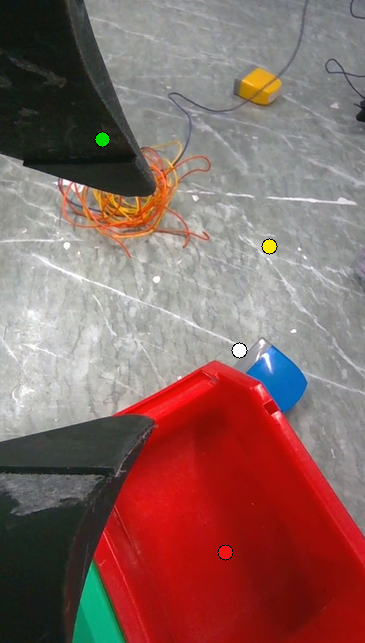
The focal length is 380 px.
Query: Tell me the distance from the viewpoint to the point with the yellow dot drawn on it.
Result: About 37 cm.
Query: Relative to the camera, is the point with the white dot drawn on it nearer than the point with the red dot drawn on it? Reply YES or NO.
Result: NO.
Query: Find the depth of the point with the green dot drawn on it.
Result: About 10 cm.
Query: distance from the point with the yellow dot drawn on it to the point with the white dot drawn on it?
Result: About 12 cm.
